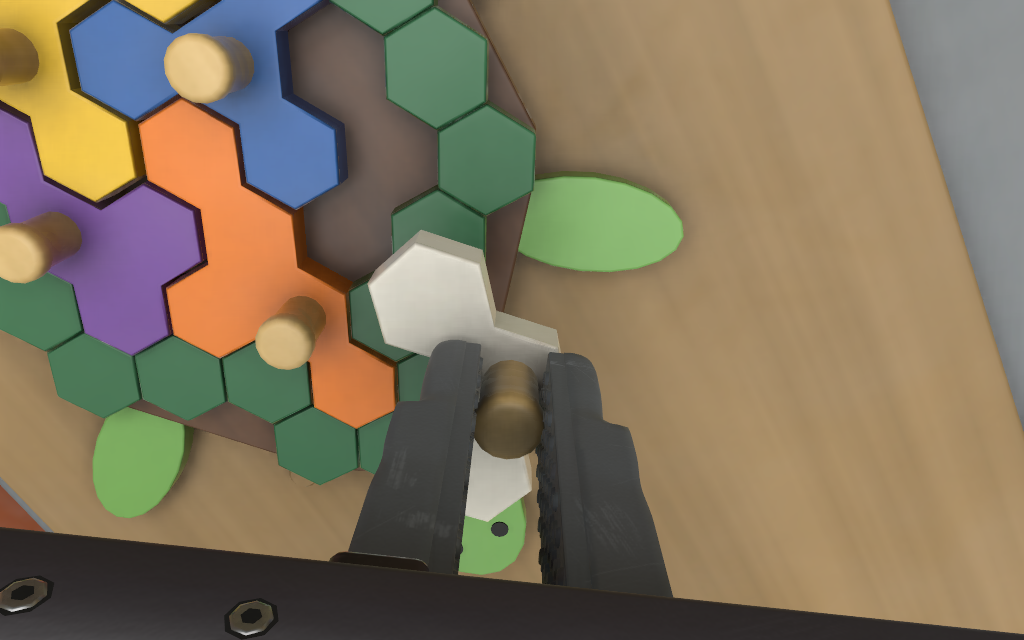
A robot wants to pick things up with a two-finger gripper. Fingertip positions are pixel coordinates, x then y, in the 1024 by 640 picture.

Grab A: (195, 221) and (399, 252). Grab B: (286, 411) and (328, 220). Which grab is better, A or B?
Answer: B

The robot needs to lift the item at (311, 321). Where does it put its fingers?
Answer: [[242, 283], [357, 354]]

